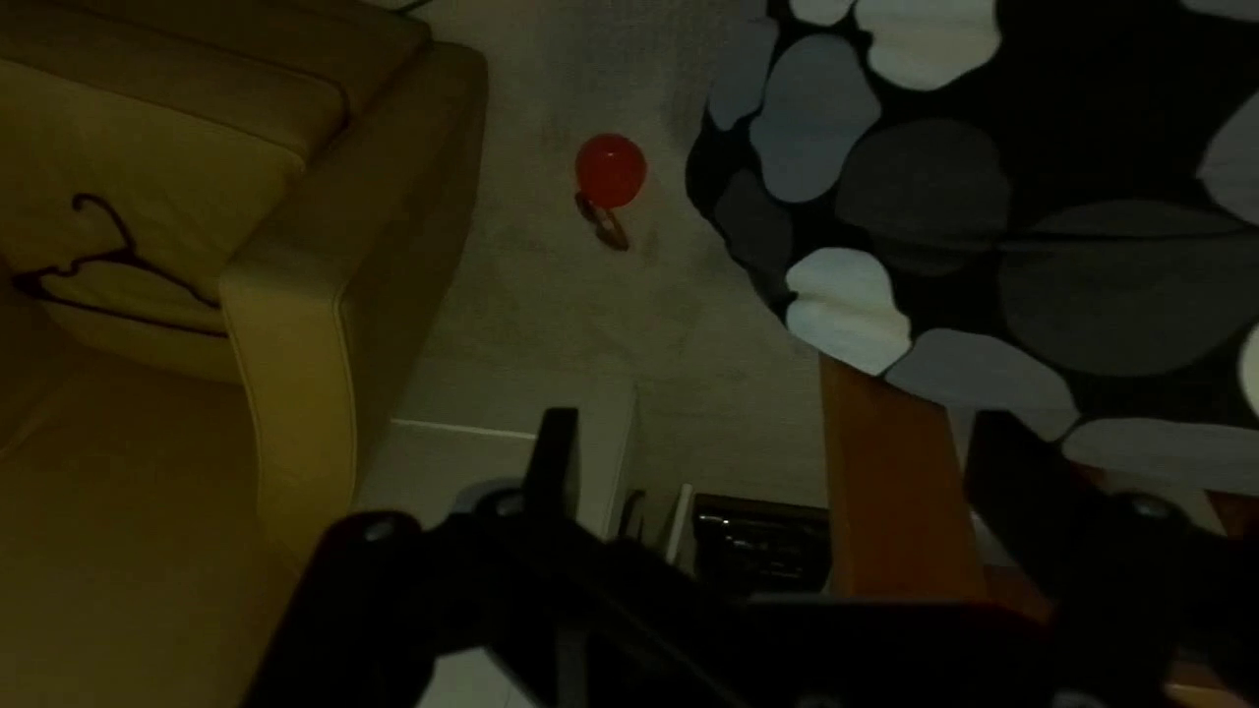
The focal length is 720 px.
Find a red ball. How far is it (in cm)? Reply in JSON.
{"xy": [610, 155], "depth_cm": 118.4}
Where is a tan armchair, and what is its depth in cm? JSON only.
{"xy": [242, 136], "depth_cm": 80.1}
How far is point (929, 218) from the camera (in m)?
0.423
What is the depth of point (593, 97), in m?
1.131
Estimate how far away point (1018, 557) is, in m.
0.137
